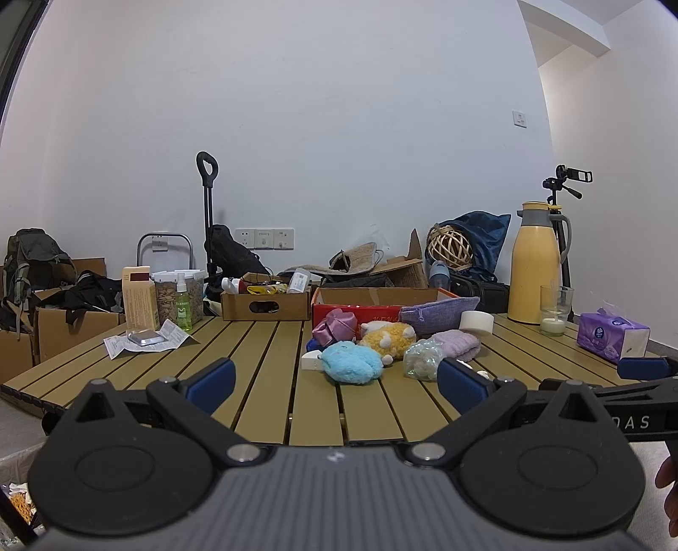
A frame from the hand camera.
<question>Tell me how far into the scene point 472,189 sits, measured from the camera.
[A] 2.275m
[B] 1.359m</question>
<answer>B</answer>
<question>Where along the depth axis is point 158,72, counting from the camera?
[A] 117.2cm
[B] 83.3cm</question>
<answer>A</answer>
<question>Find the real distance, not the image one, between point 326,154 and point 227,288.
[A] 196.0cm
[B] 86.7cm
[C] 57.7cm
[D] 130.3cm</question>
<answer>B</answer>
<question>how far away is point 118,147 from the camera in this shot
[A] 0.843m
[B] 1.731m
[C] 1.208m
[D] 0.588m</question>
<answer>C</answer>
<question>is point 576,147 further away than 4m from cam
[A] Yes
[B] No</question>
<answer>B</answer>
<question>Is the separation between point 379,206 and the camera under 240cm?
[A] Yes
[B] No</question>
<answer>A</answer>
